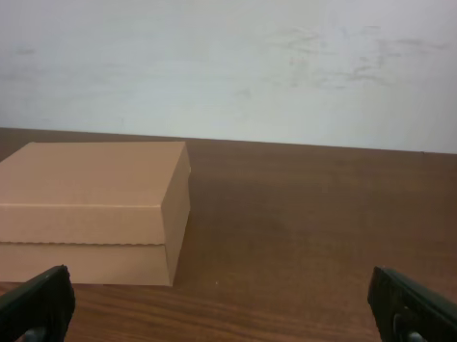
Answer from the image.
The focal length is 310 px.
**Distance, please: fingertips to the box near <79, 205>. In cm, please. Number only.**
20.8

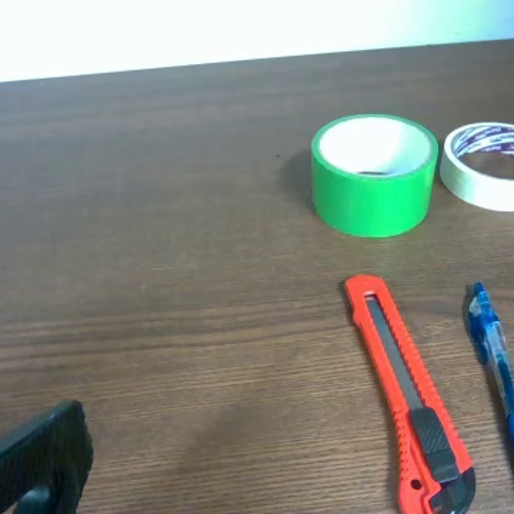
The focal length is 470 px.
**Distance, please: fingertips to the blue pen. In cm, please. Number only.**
19.7

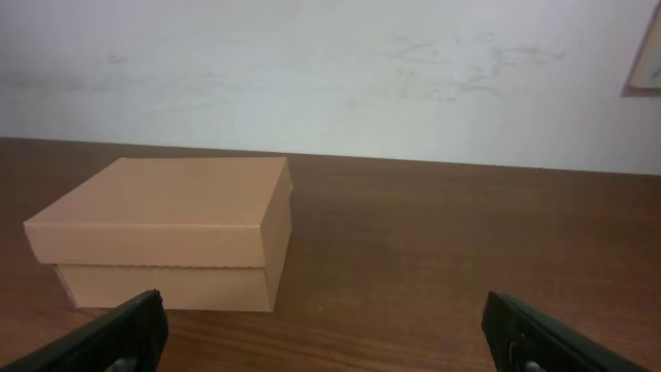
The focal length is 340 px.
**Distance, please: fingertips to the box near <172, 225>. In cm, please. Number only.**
20.8

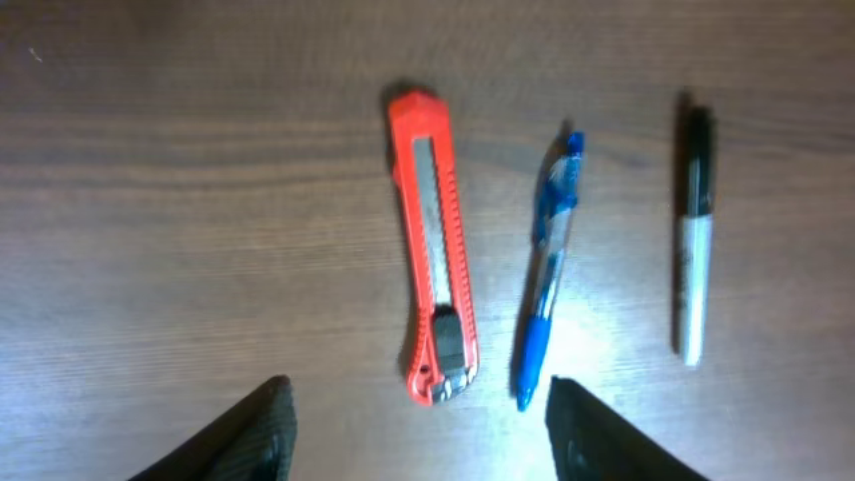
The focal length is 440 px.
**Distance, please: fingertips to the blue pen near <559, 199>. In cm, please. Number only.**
13.0

